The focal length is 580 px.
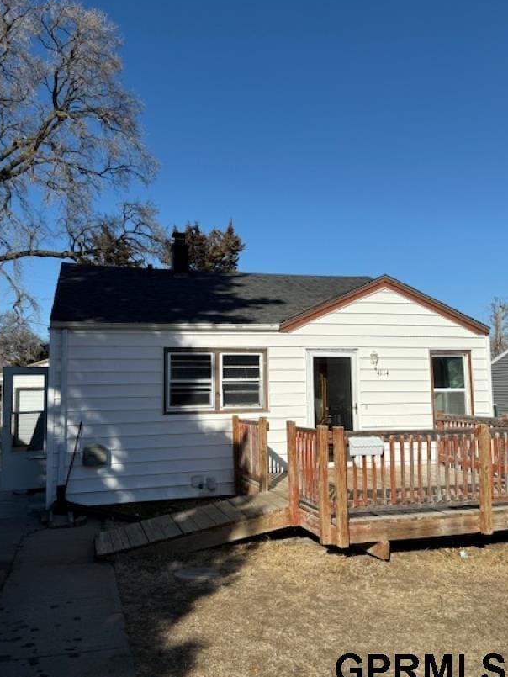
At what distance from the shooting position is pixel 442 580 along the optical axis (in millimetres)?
5930

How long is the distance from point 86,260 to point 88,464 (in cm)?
1211

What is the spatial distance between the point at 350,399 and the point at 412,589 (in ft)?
15.1

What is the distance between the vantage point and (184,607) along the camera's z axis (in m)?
5.06

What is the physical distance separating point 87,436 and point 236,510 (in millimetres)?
2899

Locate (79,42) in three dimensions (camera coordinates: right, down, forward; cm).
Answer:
(-519, -880, 1706)

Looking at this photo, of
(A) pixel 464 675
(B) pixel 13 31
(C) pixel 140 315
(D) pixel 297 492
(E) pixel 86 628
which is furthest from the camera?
(B) pixel 13 31

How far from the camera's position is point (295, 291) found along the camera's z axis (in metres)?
12.2

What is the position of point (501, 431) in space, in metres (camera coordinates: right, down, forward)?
(2.92, 1.09, 6.84)

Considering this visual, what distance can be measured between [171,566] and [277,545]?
1.37 m

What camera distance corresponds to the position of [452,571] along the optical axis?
6.26 m

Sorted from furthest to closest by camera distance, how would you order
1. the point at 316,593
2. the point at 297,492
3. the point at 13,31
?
the point at 13,31, the point at 297,492, the point at 316,593

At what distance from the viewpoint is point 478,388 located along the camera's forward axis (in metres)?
10.3

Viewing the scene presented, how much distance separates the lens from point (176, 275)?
12.8 metres

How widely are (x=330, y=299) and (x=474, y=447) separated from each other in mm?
4032

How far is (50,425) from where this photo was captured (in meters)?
8.54

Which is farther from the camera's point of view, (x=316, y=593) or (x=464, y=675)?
(x=316, y=593)

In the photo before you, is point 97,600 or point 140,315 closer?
point 97,600

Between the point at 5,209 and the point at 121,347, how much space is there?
11.2m

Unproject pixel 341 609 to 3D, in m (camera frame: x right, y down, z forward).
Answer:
(0.77, 2.37, 5.08)

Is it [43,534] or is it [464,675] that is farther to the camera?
[43,534]

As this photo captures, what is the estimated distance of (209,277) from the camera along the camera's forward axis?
42.6 feet

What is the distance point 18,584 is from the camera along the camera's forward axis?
18.5 ft
